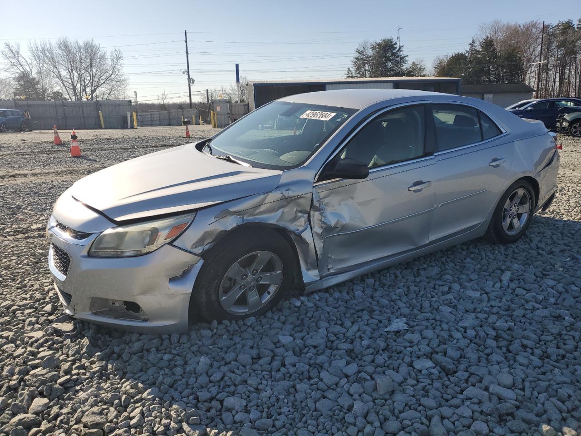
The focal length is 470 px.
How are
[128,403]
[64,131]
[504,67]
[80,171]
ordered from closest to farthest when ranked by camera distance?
1. [128,403]
2. [80,171]
3. [64,131]
4. [504,67]

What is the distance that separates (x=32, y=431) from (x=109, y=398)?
40 centimetres

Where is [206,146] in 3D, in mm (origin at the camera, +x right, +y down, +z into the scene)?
(-815, -700, 4574)

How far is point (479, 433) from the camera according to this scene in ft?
7.93

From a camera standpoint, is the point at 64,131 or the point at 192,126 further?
the point at 192,126

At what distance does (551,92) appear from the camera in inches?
2267

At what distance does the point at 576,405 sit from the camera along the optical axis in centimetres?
260

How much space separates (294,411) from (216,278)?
3.31 feet

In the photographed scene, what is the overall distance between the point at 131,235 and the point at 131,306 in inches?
19.1

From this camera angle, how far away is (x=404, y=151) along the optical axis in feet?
13.2

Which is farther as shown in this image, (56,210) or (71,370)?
(56,210)

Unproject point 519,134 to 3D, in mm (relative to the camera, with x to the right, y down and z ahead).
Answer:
(2365, -860, 4852)

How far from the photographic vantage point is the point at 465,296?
12.9ft

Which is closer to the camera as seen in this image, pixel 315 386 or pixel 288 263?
pixel 315 386

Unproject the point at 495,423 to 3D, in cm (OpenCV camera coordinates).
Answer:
(108, 108, 248)

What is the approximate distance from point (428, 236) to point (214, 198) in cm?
206

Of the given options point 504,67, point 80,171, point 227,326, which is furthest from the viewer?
point 504,67

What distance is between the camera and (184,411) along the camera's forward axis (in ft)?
8.47

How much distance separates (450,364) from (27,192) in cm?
820

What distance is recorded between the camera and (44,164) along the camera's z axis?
1251cm

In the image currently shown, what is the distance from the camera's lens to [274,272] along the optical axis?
348 centimetres

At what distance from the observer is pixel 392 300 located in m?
3.87

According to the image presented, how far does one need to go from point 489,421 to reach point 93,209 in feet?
8.97
